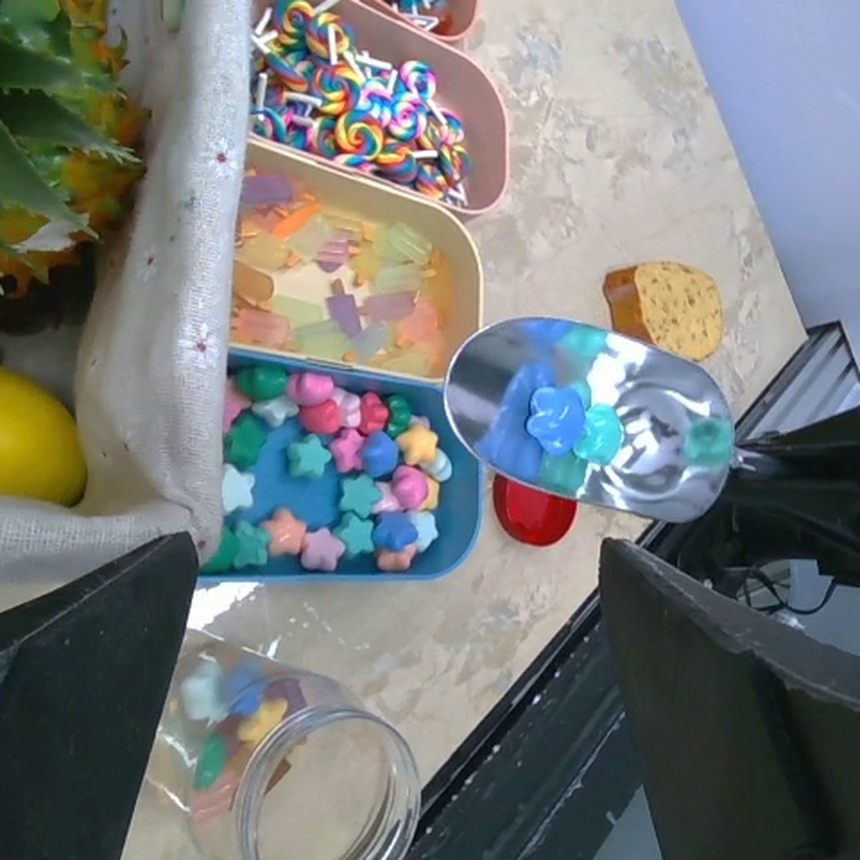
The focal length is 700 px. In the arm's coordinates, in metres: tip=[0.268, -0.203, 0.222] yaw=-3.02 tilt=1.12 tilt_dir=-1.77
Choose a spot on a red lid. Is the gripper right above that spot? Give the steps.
Red lid: at (538, 518)
Going straight down, the gripper lands at: (154, 555)
Error right in the image: about 0.239 m
Error up in the image: about 0.027 m
Image right, in the arm's axes = (cos(yaw), sin(yaw)) = (cos(-3.02), sin(-3.02)) = (-0.993, -0.121)
Image up, in the arm's axes = (-sin(yaw), cos(yaw)) = (0.121, -0.993)
Move = error right * image right + error up * image up = 0.239 * (-0.993, -0.121) + 0.027 * (0.121, -0.993) = (-0.234, -0.056) m
Goal = tip + move = (0.268, -0.203) + (-0.234, -0.056) = (0.034, -0.259) m
Distance to move = sqrt((-0.234)^2 + (-0.056)^2) = 0.241 m
Lined up (within 0.02 m)? 0.241 >= 0.02, so no
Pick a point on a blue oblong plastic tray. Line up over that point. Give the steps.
Blue oblong plastic tray: at (310, 500)
Going straight down, the gripper lands at: (154, 555)
Error right in the image: about 0.074 m
Error up in the image: about 0.029 m
Image right, in the arm's axes = (cos(yaw), sin(yaw)) = (cos(-3.02), sin(-3.02)) = (-0.993, -0.121)
Image up, in the arm's axes = (-sin(yaw), cos(yaw)) = (0.121, -0.993)
Move = error right * image right + error up * image up = 0.074 * (-0.993, -0.121) + 0.029 * (0.121, -0.993) = (-0.070, -0.038) m
Goal = tip + move = (0.268, -0.203) + (-0.070, -0.038) = (0.198, -0.241) m
Distance to move = sqrt((-0.070)^2 + (-0.038)^2) = 0.080 m
Already lined up (within 0.02 m)? 0.080 >= 0.02, so no
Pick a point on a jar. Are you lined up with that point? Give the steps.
Jar: at (287, 742)
Going straight down, the gripper lands at: (154, 555)
Error right in the image: about 0.016 m
Error up in the image: about -0.058 m
Image right, in the arm's axes = (cos(yaw), sin(yaw)) = (cos(-3.02), sin(-3.02)) = (-0.993, -0.121)
Image up, in the arm's axes = (-sin(yaw), cos(yaw)) = (0.121, -0.993)
Move = error right * image right + error up * image up = 0.016 * (-0.993, -0.121) + (-0.058) * (0.121, -0.993) = (-0.023, 0.056) m
Goal = tip + move = (0.268, -0.203) + (-0.023, 0.056) = (0.245, -0.147) m
Distance to move = sqrt((-0.023)^2 + 0.056^2) = 0.061 m
Lined up (within 0.02 m)? 0.061 >= 0.02, so no
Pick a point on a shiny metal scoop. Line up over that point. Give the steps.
Shiny metal scoop: at (662, 470)
Going straight down, the gripper lands at: (154, 555)
Error right in the image: about 0.131 m
Error up in the image: about 0.030 m
Image right, in the arm's axes = (cos(yaw), sin(yaw)) = (cos(-3.02), sin(-3.02)) = (-0.993, -0.121)
Image up, in the arm's axes = (-sin(yaw), cos(yaw)) = (0.121, -0.993)
Move = error right * image right + error up * image up = 0.131 * (-0.993, -0.121) + 0.030 * (0.121, -0.993) = (-0.126, -0.046) m
Goal = tip + move = (0.268, -0.203) + (-0.126, -0.046) = (0.142, -0.249) m
Distance to move = sqrt((-0.126)^2 + (-0.046)^2) = 0.134 m
Already lined up (within 0.02 m)? 0.134 >= 0.02, so no
